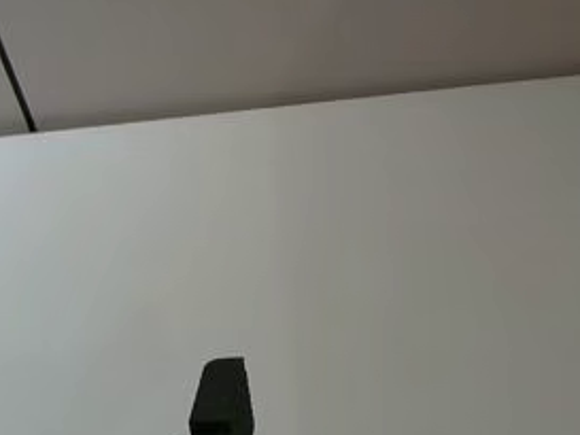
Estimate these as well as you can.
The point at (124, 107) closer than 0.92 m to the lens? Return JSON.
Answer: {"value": true}
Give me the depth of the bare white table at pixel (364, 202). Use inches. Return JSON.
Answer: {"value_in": 19.0}
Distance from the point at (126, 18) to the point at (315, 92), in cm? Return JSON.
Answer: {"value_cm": 12.8}
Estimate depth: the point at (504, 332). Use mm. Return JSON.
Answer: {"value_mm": 407}
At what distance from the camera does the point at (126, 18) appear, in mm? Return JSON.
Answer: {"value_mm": 513}
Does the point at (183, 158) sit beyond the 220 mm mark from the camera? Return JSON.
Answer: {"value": true}
